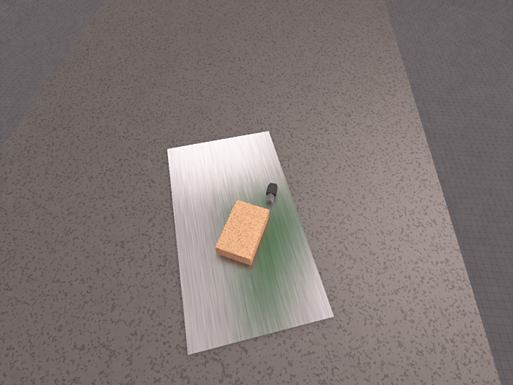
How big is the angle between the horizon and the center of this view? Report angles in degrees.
57
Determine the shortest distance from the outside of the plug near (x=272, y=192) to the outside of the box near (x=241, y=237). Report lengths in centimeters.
2.5
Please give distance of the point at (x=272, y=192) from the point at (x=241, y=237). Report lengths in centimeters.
10.6
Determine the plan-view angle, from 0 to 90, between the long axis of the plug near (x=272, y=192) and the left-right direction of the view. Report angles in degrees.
77
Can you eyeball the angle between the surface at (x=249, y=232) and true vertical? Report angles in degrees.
90
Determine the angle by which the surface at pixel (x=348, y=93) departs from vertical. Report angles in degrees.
90
